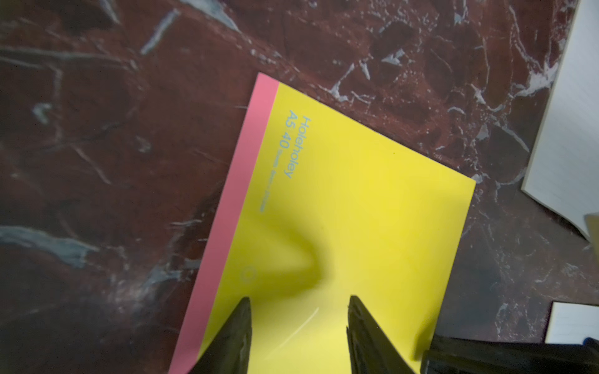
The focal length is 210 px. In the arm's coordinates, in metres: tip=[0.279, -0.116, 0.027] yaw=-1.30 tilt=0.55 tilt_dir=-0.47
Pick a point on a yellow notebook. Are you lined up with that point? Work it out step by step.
Yellow notebook: pixel (340, 218)
Going straight down, the gripper lands at: (289, 290)
Error right in the image: about 0.030 m
Error up in the image: about 0.032 m
Image right, in the arm's axes = (cos(yaw), sin(yaw)) = (cos(-1.30), sin(-1.30)) = (0.267, -0.964)
Image up, in the arm's axes = (-sin(yaw), cos(yaw)) = (0.964, 0.267)
Move = error right * image right + error up * image up = 0.030 * (0.267, -0.964) + 0.032 * (0.964, 0.267) = (0.039, -0.020) m
New position = tip + move = (0.279, -0.116) + (0.039, -0.020) = (0.318, -0.136) m
Distance to move = sqrt(0.039^2 + (-0.020)^2) = 0.044 m
Lined up (within 0.02 m)? 0.044 >= 0.02, so no
